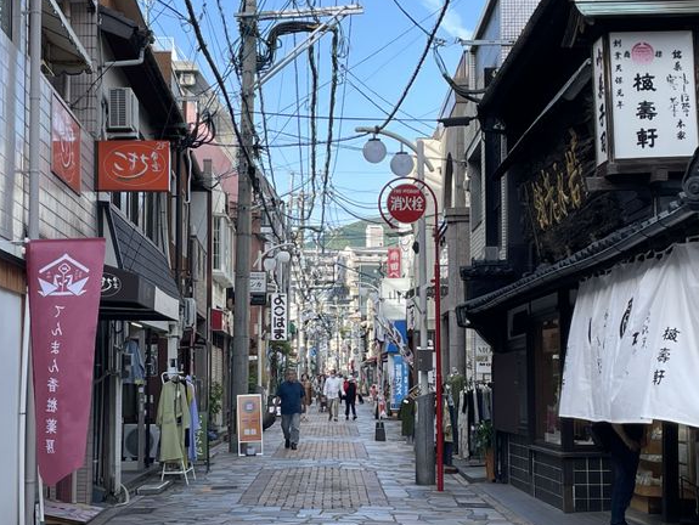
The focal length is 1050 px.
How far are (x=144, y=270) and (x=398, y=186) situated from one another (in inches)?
209

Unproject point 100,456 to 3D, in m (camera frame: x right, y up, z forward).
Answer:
(-4.18, -3.26, 17.36)

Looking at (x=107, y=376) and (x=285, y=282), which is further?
(x=285, y=282)

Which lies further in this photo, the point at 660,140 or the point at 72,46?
the point at 72,46

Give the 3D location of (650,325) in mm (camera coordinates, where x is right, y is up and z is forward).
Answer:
(2667, -557, 9413)

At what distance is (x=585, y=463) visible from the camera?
14838 mm

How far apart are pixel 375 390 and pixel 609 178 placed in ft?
163

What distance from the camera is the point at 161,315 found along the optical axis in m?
15.7

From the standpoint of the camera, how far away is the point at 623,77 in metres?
10.5

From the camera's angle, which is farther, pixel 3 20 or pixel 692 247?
pixel 3 20

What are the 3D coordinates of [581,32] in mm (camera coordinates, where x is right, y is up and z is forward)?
(2335, 2319, 10764)

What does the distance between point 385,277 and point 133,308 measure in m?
48.5

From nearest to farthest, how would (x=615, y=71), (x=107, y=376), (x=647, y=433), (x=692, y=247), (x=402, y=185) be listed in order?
(x=692, y=247), (x=615, y=71), (x=647, y=433), (x=107, y=376), (x=402, y=185)

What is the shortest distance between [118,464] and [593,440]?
7.78 m

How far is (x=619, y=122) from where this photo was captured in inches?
409

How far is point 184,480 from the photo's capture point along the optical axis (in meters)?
19.8

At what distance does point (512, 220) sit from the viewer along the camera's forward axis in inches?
797

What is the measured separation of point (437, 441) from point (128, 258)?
6429mm

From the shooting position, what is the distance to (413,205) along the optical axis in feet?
67.6

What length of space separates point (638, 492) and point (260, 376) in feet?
107

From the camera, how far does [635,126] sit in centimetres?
1038

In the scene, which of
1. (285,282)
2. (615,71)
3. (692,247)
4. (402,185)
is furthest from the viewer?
(285,282)

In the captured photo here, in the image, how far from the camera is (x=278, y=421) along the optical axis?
47.0 m
